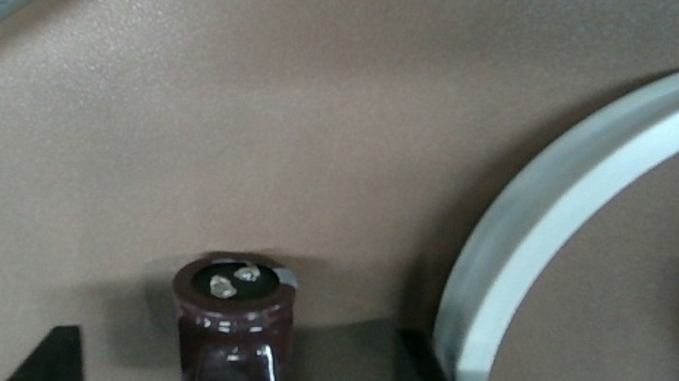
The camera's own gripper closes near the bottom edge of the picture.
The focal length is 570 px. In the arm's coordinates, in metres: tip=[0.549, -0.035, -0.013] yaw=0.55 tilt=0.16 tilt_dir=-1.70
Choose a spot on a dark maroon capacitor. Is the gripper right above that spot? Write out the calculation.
Dark maroon capacitor: at (234, 377)
Where the gripper would land: (237, 363)
Error right in the image ≈ 0.005 m
Error up in the image ≈ 0.017 m, after correcting for the viewing angle (in raw pixels, the point is below the landing spot)
Image right, in the arm's axes = (cos(yaw), sin(yaw)) = (cos(0.55), sin(0.55)) = (0.853, 0.523)
Image up, in the arm's axes = (-sin(yaw), cos(yaw)) = (-0.523, 0.853)
Move = error right * image right + error up * image up = 0.005 * (0.853, 0.523) + 0.017 * (-0.523, 0.853) = (-0.005, 0.017) m
New position = tip + move = (0.549, -0.035) + (-0.005, 0.017) = (0.544, -0.018) m
Distance to move = sqrt((-0.005)^2 + 0.017^2) = 0.018 m
Lined up (within 0.02 m)? 0.018 < 0.02, so yes
